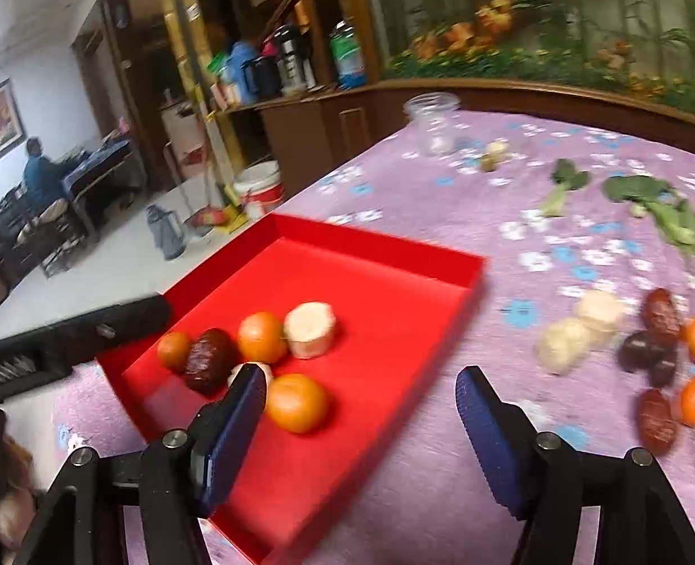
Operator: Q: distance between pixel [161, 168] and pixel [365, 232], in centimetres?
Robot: 371.7
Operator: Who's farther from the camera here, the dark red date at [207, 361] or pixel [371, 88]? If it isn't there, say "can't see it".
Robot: pixel [371, 88]
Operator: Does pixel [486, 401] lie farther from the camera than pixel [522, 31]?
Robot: Nope.
